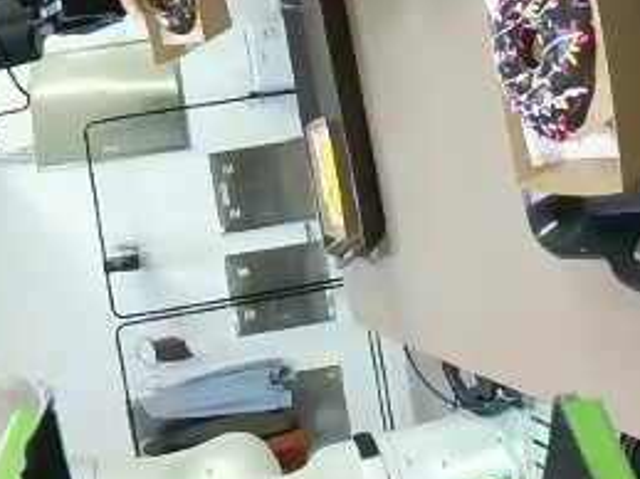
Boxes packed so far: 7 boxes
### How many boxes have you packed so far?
7 boxes

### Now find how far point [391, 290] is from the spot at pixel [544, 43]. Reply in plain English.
It comes to 0.60 m.

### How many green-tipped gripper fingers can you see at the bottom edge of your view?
Two green-tipped fingers

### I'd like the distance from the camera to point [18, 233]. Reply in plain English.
Its depth is about 4.38 m.

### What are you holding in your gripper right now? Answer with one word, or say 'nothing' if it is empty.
Nothing

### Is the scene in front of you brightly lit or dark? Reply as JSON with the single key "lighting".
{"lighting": "bright"}

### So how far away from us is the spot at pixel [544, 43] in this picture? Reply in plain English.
0.40 m, roughly.

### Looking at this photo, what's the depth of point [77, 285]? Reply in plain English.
Point [77, 285] sits about 4.41 m away.

